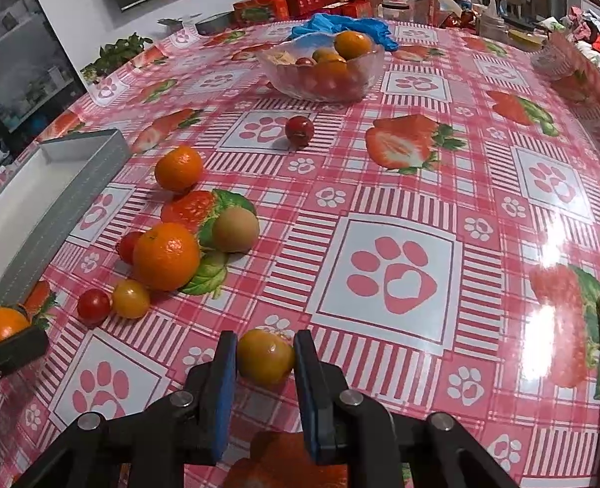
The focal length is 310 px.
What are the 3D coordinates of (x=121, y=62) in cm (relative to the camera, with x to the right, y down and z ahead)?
(-98.5, -108.1, 131.7)

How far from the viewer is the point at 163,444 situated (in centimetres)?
5.1

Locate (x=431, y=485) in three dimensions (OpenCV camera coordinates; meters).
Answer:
(0.032, 0.053, 0.048)

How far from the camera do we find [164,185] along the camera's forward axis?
0.691 ft

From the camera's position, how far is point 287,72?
245 mm

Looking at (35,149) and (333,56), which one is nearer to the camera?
(333,56)

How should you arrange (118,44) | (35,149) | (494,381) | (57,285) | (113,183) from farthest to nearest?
(118,44) > (35,149) > (113,183) > (57,285) > (494,381)

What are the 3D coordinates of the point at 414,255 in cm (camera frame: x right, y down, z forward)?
(6.3, 0.6, 16.1)

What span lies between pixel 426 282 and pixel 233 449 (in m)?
0.125

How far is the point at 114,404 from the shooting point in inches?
5.03

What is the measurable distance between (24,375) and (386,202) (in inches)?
11.22

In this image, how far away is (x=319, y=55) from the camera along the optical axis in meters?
0.297

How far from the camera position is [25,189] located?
0.992 ft

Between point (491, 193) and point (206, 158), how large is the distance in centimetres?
22.7

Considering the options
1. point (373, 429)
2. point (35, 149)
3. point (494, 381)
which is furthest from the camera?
point (35, 149)

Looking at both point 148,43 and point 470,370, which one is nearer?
point 470,370

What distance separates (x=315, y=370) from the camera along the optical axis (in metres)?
0.087

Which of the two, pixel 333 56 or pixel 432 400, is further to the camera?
pixel 333 56

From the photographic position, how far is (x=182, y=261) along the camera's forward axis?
0.508ft

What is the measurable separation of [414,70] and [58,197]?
0.405 metres

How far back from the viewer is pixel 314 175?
0.212 meters

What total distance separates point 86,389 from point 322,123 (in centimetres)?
26.9

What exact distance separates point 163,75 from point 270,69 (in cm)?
32.5
